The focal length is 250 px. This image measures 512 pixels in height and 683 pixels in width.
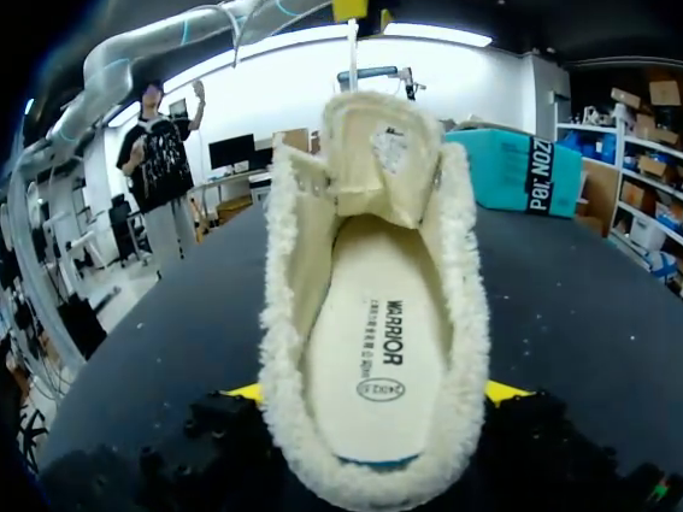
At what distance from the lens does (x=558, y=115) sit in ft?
7.169

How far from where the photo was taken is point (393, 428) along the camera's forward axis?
0.062m

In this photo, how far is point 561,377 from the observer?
84 millimetres

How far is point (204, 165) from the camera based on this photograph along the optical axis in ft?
9.643

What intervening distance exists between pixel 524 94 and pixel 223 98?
4.158 metres

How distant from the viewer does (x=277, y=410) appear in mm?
61

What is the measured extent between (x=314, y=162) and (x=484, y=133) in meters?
0.383

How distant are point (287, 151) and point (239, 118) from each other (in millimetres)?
3496

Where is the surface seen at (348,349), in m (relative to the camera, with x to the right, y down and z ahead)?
(0.002, 0.036, 0.093)

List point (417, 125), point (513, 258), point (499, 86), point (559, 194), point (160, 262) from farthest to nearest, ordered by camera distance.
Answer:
1. point (499, 86)
2. point (160, 262)
3. point (559, 194)
4. point (513, 258)
5. point (417, 125)

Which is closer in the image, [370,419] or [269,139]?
[370,419]

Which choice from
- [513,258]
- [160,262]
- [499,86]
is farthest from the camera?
[499,86]

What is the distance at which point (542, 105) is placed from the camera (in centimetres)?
226.1

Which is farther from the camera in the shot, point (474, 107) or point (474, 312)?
point (474, 107)

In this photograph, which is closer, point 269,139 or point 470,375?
point 470,375

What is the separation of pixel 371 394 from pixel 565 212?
0.523m

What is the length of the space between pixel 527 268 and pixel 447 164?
0.168m

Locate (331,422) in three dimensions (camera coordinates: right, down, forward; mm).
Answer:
(-4, 51, 66)

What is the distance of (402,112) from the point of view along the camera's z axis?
11.5cm

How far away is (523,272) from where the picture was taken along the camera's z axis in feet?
0.608

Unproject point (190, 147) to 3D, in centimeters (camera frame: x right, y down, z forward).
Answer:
(-213.4, -155.1, 284.8)

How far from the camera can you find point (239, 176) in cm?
267.4

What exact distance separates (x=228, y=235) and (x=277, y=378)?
0.341 metres
